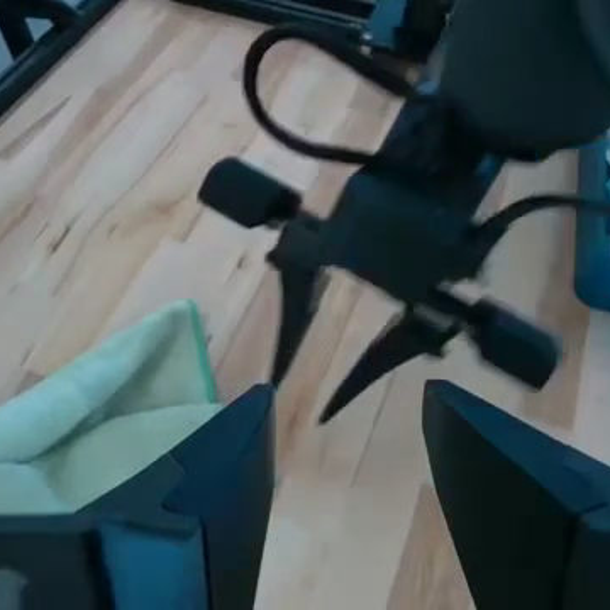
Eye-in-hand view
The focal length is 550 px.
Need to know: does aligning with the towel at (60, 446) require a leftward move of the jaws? Yes.
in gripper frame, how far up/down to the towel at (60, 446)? 0.147 m down.
